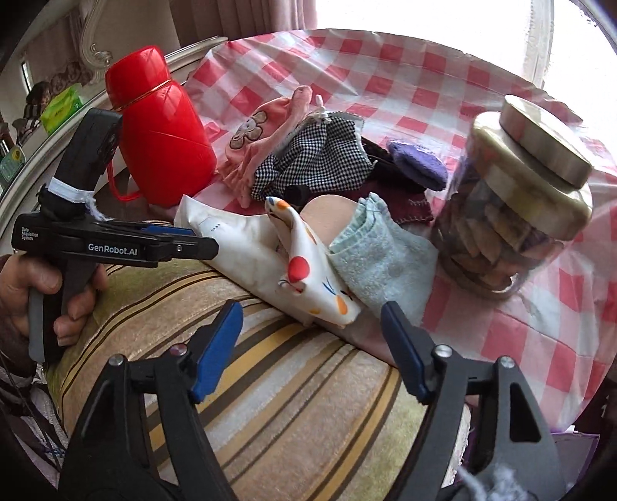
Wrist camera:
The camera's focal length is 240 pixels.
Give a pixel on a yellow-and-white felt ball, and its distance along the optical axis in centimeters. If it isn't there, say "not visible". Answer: not visible
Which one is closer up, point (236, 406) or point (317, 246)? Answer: point (236, 406)
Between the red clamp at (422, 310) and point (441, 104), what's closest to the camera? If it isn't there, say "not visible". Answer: not visible
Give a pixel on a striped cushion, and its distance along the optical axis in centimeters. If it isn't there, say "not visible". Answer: (292, 404), 11.0 cm
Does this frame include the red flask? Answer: Yep.
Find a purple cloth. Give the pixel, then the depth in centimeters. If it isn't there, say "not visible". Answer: (418, 164), 20.7 cm
